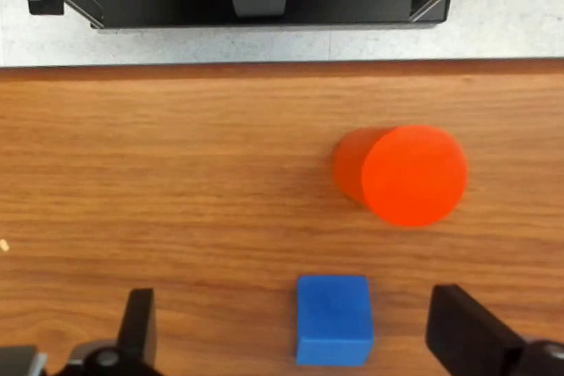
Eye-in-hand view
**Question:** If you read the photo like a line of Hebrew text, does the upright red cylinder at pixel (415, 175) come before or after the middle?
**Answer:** Before

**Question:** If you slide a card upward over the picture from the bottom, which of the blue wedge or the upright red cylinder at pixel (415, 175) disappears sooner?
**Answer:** The blue wedge

